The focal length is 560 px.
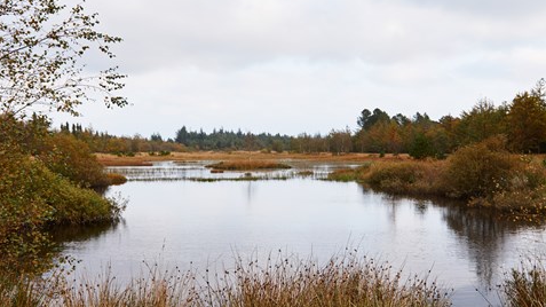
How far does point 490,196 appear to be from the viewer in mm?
36362

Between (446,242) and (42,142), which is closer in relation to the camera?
(42,142)

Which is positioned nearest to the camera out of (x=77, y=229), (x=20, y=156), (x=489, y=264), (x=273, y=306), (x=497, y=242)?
(x=273, y=306)

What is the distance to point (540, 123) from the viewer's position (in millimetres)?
58365

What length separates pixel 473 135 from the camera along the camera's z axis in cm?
6272

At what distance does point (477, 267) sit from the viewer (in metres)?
17.8

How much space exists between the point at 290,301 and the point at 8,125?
5600 millimetres

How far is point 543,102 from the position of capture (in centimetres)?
6342

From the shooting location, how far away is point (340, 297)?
819 cm

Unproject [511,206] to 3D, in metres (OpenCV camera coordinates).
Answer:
(14.26, 3.19, 33.04)

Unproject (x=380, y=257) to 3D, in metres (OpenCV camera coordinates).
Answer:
(3.47, 3.34, 17.88)

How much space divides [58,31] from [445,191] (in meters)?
37.8

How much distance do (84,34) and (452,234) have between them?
64.7 feet

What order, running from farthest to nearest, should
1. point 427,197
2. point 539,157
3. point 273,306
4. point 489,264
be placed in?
point 539,157
point 427,197
point 489,264
point 273,306

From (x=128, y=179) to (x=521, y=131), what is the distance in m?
42.8

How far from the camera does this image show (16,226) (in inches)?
427

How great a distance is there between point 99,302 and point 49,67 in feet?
13.5

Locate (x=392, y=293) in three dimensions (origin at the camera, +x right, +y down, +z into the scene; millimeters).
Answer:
(1892, 2228, 8805)

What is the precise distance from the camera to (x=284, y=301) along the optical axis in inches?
324

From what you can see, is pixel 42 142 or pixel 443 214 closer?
pixel 42 142

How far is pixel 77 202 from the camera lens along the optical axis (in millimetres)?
28701

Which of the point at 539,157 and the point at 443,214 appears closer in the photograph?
the point at 443,214

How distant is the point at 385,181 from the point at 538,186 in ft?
62.2
